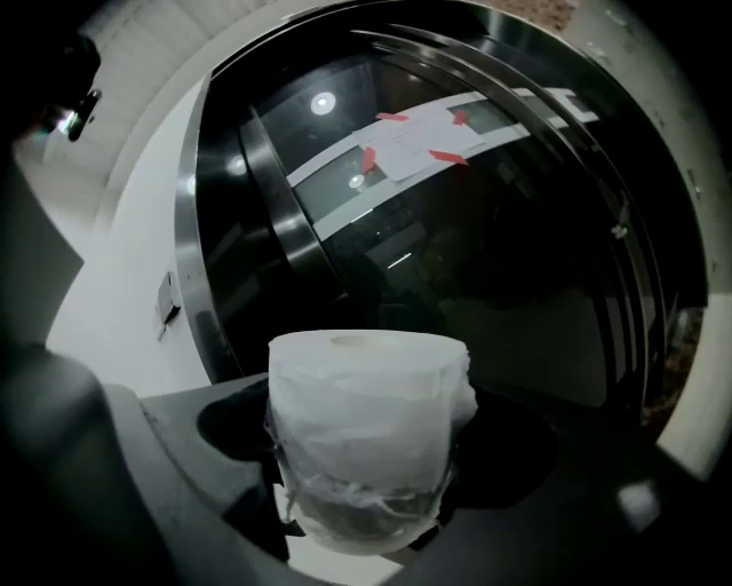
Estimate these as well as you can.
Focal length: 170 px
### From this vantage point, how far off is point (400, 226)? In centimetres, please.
Roughly 36.0 centimetres from the viewpoint.

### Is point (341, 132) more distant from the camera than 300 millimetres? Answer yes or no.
yes

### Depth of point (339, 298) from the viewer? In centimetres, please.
37.0 centimetres or so.

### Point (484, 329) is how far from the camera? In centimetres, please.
Somewhere near 32.0 centimetres.

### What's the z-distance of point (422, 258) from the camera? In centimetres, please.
Approximately 35.0 centimetres.

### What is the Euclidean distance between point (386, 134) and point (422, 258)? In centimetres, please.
That's roughly 36.6 centimetres.

